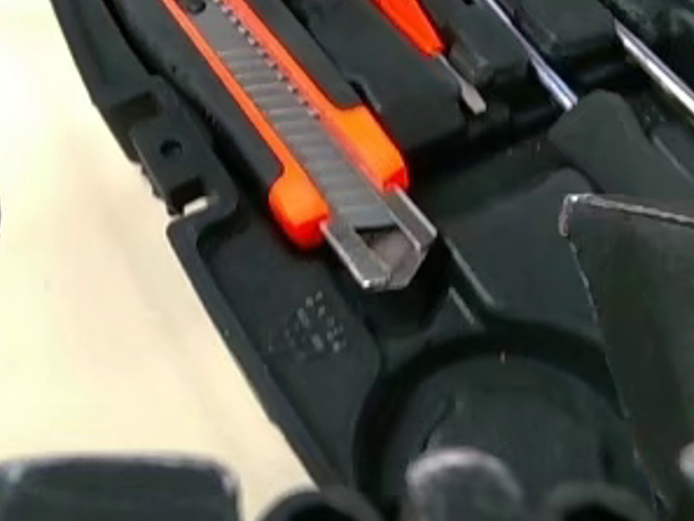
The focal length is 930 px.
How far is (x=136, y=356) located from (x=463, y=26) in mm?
109

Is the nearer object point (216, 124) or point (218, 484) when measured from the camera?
point (218, 484)

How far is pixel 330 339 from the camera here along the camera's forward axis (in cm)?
18.2

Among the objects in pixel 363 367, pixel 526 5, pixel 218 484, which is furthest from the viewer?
pixel 526 5

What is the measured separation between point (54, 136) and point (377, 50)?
8.3 cm

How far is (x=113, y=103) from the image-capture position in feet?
0.673

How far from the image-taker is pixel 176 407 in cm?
19.1

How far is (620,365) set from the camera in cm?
9.6

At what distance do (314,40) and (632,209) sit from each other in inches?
5.56

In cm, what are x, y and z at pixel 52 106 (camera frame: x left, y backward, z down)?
(7.6, -23.1, -4.0)

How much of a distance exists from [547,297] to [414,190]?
4.4cm

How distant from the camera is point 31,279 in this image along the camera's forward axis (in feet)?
0.673

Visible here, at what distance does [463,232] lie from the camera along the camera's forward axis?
0.650ft

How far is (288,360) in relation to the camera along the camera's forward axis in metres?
0.181

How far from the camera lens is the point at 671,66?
233 mm

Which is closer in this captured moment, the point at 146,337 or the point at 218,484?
the point at 218,484

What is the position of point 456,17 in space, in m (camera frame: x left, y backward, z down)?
(-0.026, -0.227, -0.059)

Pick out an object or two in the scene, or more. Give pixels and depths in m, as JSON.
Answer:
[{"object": "orange-black utility knife", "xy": [267, 89], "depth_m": 0.211}]
